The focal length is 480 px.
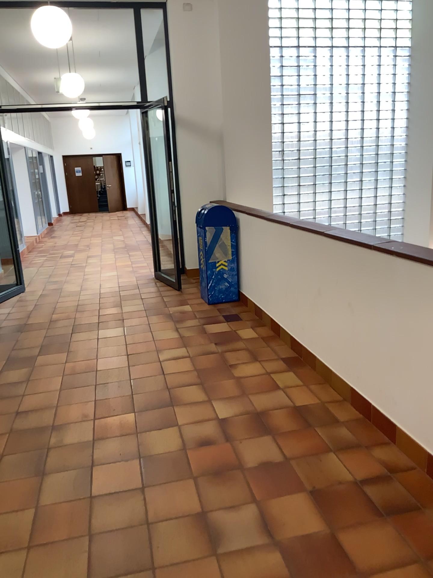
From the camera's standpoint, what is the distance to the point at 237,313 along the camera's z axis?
4.86 metres

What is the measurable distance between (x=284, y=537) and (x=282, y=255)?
2.47 m

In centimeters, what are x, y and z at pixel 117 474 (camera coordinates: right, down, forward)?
(-50, 97, 242)

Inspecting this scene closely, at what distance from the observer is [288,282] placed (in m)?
3.95

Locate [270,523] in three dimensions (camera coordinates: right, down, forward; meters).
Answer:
(0.23, 1.02, 2.03)

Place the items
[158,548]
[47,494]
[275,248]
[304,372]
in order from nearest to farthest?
[158,548] → [47,494] → [304,372] → [275,248]

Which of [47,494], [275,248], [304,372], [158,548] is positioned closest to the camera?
[158,548]

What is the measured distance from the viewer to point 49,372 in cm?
370

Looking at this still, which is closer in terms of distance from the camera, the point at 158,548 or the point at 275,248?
the point at 158,548

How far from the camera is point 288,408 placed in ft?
9.75

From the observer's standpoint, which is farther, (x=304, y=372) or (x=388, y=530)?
(x=304, y=372)

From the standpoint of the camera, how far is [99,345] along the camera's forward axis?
4.17 meters

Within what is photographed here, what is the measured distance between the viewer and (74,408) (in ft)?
10.2

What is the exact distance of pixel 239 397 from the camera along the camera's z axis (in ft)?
10.3

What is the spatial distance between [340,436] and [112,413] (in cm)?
139

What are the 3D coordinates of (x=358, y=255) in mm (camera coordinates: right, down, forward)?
(835, -160, 2793)

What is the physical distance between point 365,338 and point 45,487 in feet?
6.22

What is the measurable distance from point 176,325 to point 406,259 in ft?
8.64

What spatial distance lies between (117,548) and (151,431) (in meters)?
0.89

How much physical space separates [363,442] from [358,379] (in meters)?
0.44

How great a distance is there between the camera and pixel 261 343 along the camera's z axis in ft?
13.3

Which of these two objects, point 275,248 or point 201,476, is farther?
point 275,248

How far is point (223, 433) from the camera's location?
2.73 m
